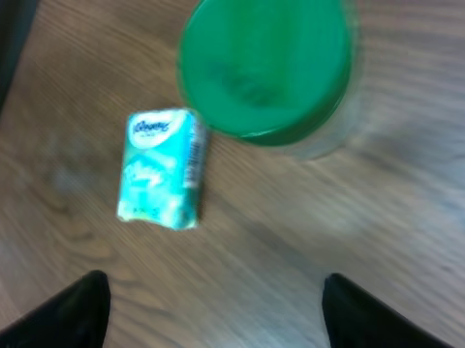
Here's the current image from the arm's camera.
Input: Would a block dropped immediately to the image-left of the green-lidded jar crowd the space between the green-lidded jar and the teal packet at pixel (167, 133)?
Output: yes
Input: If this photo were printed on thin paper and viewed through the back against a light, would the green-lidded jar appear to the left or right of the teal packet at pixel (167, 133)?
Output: left
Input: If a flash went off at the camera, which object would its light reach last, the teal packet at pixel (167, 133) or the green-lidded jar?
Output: the teal packet
